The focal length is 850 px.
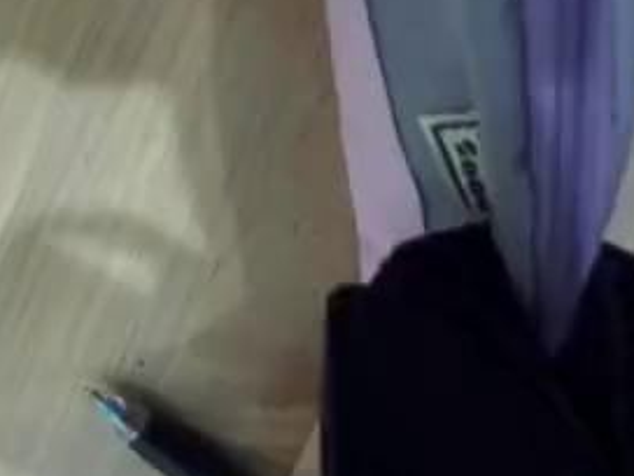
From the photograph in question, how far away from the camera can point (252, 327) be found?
0.826 feet

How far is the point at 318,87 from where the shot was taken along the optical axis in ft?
0.802

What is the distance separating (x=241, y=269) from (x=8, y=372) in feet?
0.233

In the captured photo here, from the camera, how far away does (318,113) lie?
246 millimetres

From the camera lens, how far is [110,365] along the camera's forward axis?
0.804ft

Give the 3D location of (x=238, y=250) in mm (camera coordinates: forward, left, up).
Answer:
(247, 23, -4)

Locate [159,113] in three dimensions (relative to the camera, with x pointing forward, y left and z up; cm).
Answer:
(23.7, 4.4, 3.5)

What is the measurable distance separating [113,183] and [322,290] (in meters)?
0.069

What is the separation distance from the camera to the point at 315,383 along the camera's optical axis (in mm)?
258

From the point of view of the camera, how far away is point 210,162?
0.793 feet

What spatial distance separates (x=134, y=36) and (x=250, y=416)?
4.55 inches

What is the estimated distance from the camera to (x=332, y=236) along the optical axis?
252 millimetres

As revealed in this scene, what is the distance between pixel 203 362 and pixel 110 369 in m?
0.027

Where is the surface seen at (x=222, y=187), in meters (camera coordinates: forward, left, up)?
(0.244, 0.027, 0.015)

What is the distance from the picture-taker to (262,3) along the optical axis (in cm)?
23.8

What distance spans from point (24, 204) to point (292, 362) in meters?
0.090

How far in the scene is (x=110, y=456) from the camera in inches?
9.81

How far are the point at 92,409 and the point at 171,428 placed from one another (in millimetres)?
23
